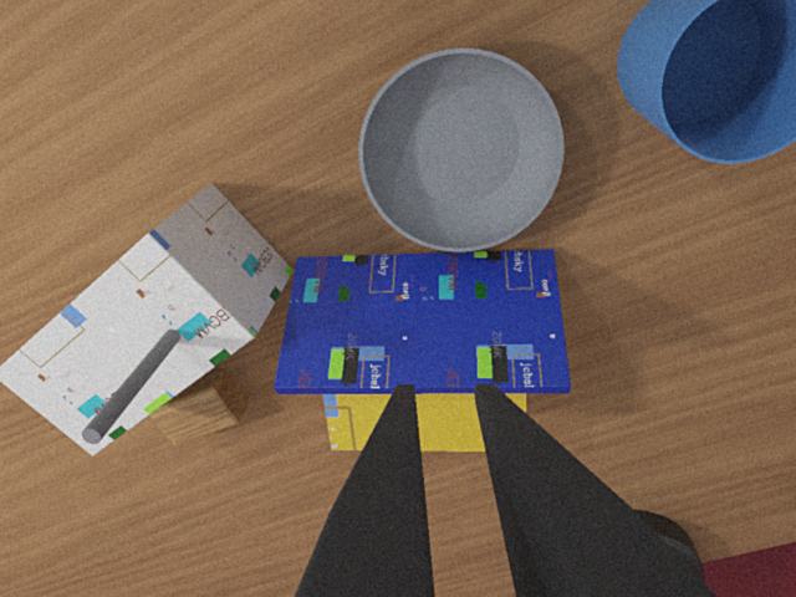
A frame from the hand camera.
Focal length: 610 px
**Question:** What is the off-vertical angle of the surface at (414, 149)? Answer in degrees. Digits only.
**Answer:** 90

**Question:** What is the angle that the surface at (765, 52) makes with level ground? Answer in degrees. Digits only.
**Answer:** 88

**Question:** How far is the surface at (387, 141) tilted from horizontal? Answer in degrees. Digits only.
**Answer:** 35

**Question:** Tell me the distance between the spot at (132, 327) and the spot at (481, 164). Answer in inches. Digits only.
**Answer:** 7

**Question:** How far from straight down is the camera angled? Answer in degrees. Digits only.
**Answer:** 28

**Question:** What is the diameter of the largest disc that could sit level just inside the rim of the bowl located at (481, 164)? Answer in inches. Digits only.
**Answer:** 3

